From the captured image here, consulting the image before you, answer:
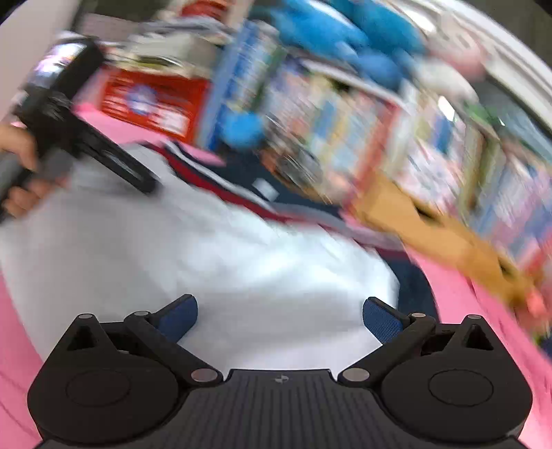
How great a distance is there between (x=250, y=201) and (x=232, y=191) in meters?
0.02

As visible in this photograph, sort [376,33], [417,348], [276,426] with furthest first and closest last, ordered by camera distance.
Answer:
1. [376,33]
2. [417,348]
3. [276,426]

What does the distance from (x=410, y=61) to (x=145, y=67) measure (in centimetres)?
50.5

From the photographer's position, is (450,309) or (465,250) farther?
(465,250)

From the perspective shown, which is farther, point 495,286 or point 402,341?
point 495,286

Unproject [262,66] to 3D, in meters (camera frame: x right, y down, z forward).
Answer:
(-0.038, -0.327, 0.421)

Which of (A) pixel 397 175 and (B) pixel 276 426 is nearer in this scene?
(B) pixel 276 426

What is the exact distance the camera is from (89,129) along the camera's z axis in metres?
0.15

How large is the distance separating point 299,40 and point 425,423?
0.55m

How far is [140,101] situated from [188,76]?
20.3 cm

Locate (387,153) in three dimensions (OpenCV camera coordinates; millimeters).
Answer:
(195, -152, 432)

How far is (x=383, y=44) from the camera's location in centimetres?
36.6

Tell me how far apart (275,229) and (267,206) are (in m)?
0.06

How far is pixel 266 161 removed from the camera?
1.632 ft

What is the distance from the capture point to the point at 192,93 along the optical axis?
443mm

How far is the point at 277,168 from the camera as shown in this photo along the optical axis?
0.50 meters

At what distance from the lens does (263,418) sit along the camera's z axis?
42 mm

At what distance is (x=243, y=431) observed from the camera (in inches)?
1.51

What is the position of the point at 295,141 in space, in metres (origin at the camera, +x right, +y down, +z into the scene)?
(0.028, -0.185, 0.480)

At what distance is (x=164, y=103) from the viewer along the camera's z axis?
1.533ft

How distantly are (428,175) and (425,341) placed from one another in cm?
41.9

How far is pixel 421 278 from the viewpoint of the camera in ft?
0.66

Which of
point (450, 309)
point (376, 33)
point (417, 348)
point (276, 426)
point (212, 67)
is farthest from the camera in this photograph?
point (212, 67)
